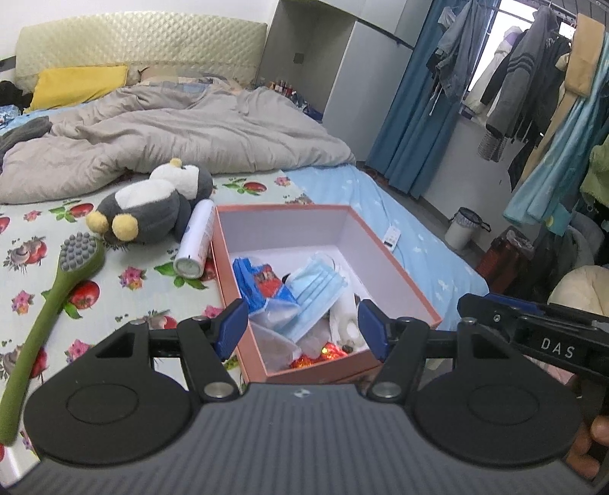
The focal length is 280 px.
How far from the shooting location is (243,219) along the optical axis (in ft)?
1.804

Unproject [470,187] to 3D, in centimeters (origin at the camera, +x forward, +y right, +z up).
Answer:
(207.0, 140.0, 42.8)

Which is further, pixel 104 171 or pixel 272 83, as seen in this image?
pixel 272 83

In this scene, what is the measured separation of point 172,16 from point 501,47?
6.748 feet

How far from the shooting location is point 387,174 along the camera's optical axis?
255.2 cm

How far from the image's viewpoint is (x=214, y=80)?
1233 millimetres

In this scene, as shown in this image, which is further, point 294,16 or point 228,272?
point 294,16

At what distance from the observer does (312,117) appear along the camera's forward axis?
1991mm

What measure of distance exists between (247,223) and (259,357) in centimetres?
31.7

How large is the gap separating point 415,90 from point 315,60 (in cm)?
90.8

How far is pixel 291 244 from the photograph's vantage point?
64.9 centimetres

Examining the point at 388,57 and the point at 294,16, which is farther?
the point at 388,57

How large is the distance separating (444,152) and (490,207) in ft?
2.059

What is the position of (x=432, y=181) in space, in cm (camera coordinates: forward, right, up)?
(236.0, 117.0, 52.1)

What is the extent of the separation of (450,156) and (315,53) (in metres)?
1.418

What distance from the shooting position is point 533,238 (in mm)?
1661

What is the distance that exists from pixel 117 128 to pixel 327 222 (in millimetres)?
696

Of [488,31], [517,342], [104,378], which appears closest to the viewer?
[104,378]

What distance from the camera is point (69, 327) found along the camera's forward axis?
338 mm

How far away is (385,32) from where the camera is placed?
5.552 ft

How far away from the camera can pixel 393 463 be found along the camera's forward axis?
37 mm

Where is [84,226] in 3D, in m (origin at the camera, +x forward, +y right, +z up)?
(0.495, -0.487, 0.027)

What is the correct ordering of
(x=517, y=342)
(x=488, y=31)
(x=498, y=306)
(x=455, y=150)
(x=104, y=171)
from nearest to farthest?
(x=517, y=342)
(x=498, y=306)
(x=104, y=171)
(x=488, y=31)
(x=455, y=150)
